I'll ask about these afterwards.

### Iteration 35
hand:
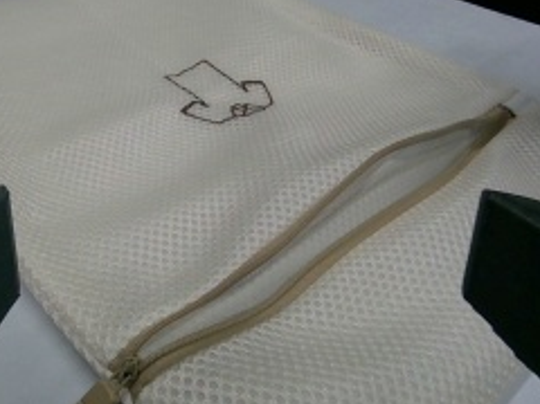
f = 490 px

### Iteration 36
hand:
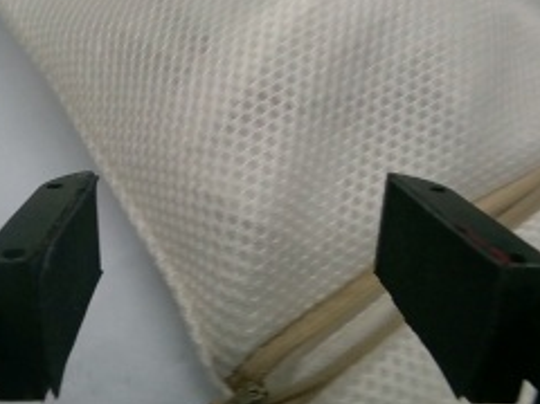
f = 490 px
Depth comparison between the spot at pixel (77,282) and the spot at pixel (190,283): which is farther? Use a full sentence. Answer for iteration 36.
Comparing the spot at pixel (190,283) and the spot at pixel (77,282), the more distant object is the spot at pixel (190,283).
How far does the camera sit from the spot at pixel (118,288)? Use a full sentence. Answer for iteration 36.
Relative to the camera, the spot at pixel (118,288) sits at a depth of 6.2 inches.
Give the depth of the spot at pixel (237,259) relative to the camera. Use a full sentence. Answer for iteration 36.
Seen from the camera, the spot at pixel (237,259) lies at a depth of 6.2 inches.
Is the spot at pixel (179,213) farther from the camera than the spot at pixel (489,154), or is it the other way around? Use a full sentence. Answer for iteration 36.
Comparing how far the spot at pixel (179,213) and the spot at pixel (489,154) are from the camera, the farther is the spot at pixel (489,154).
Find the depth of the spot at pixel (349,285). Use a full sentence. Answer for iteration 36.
From where the picture was taken, the spot at pixel (349,285) is about 6.4 inches away.
